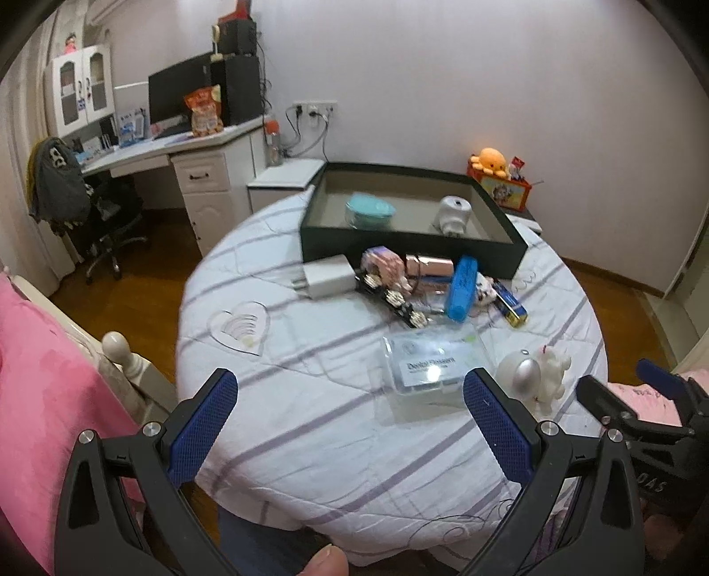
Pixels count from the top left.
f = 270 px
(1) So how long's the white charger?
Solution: 7 centimetres.
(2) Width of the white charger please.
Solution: 4 centimetres.
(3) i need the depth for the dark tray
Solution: 47 centimetres.
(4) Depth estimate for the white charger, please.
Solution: 28 centimetres.
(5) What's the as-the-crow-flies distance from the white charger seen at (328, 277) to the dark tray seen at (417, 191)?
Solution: 30 centimetres.
